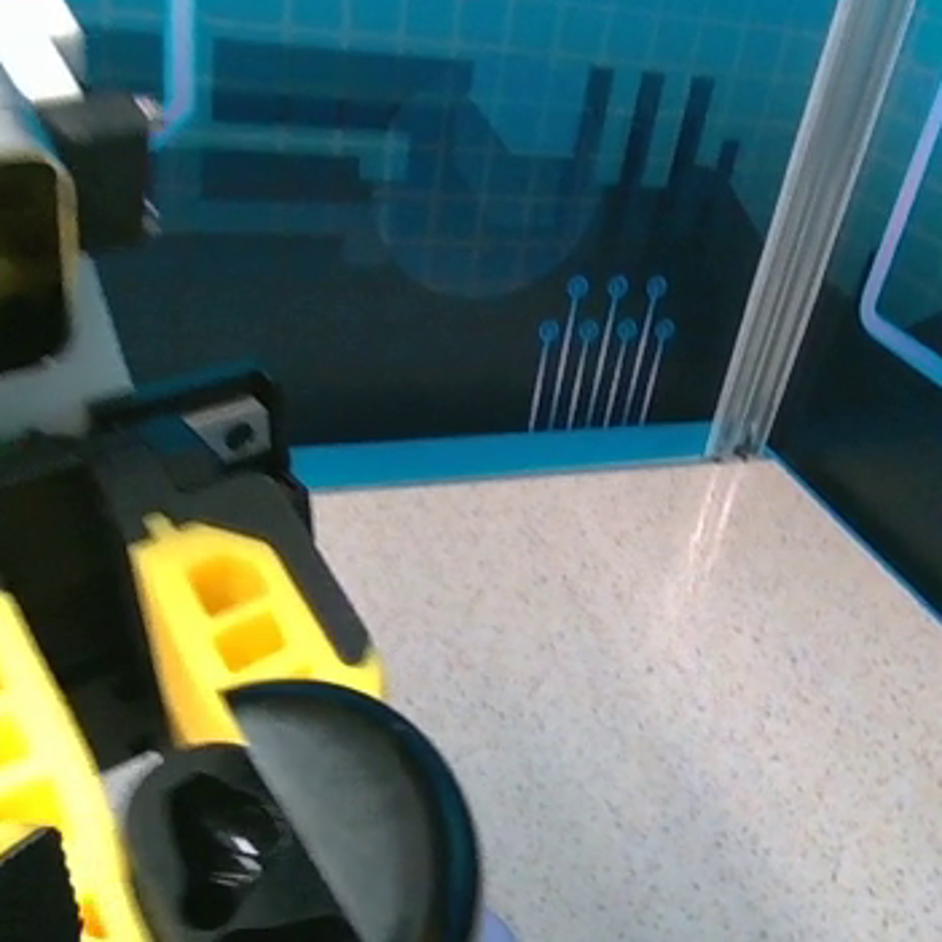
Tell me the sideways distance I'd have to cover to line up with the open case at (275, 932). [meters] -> Left 0.031 m
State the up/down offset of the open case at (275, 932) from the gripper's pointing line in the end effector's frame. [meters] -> Down 0.028 m
